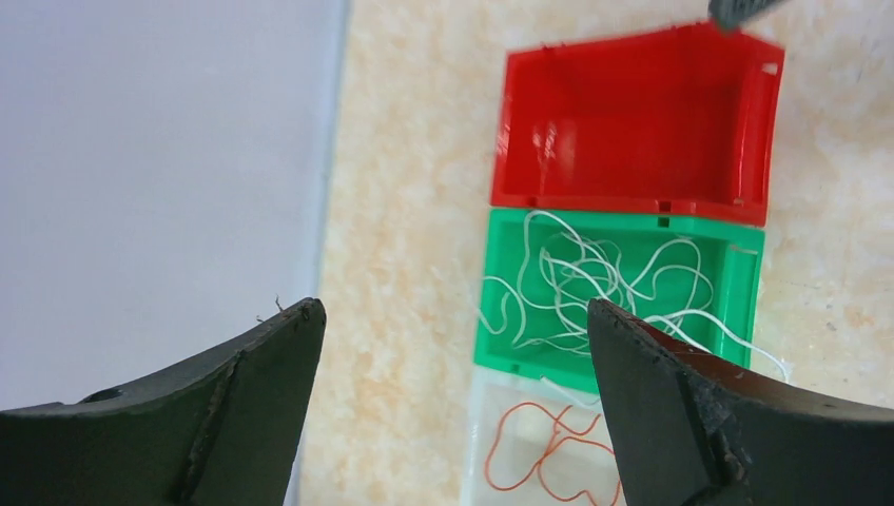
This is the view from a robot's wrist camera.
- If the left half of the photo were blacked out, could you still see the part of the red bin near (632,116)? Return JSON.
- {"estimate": "yes"}
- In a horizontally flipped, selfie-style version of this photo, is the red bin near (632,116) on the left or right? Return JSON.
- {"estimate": "left"}
